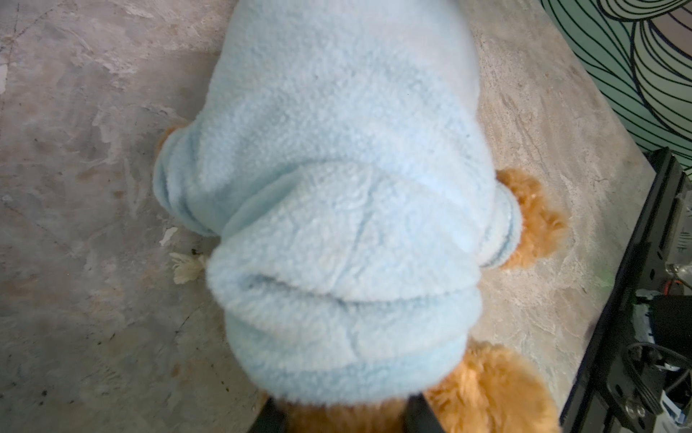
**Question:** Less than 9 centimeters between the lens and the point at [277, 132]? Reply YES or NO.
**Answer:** YES

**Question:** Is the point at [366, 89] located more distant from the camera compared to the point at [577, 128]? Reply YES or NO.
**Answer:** NO

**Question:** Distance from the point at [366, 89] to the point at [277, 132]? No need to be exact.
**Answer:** Looks like 3 centimeters.

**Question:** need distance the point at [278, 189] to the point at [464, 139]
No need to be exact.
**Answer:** Around 6 centimeters, point to point.

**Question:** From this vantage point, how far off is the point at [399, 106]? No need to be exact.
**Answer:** I'd say 7 centimeters.

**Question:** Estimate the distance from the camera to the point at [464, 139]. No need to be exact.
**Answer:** About 7 centimeters.

